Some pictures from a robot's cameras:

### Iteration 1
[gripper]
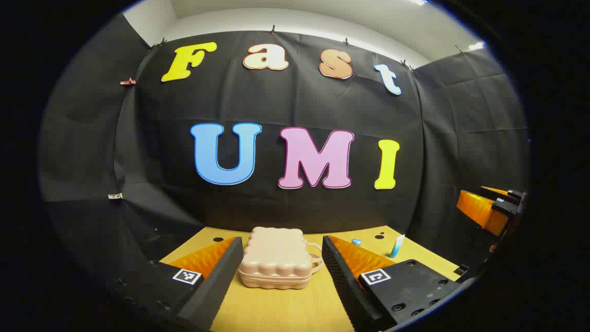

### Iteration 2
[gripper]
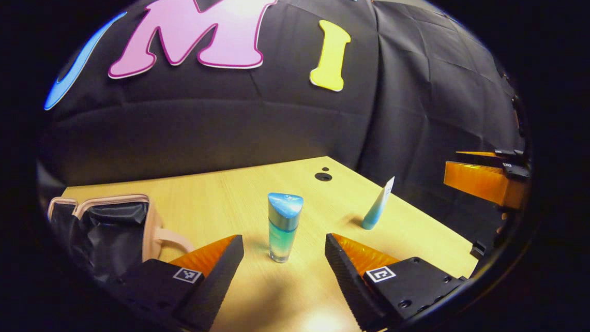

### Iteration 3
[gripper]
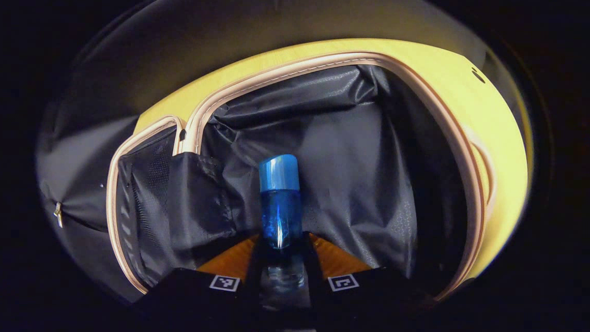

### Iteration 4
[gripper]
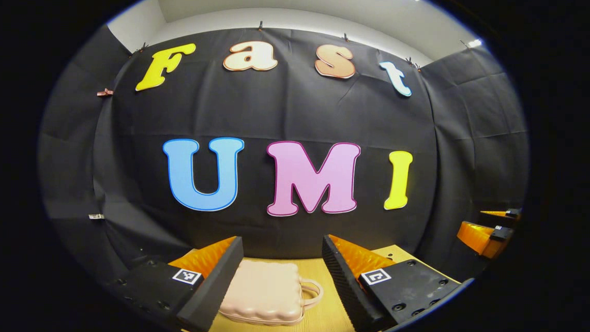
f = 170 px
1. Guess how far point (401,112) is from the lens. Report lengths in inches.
25.8 in.
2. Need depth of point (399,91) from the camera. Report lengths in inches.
26.0 in.
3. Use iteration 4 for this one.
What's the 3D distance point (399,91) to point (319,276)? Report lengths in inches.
42.2 in.
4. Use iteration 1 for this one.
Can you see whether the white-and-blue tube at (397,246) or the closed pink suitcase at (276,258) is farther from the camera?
The white-and-blue tube.
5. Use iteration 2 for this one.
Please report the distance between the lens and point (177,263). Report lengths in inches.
2.7 in.
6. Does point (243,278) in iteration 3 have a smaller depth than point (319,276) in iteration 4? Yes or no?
Yes.
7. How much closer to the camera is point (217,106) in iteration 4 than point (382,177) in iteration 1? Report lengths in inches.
10.9 in.
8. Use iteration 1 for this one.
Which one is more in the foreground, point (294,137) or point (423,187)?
Point (294,137).
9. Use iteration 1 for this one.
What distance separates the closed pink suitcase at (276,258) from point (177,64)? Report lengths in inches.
47.1 in.
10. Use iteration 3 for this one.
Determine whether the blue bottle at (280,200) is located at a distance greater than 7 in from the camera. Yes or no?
No.
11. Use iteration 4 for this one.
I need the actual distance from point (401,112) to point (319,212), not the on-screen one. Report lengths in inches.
25.7 in.
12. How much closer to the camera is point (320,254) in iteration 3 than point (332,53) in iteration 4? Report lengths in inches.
20.4 in.
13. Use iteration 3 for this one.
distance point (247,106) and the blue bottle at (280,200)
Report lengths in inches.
4.4 in.
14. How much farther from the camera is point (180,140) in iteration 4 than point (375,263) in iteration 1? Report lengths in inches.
17.5 in.
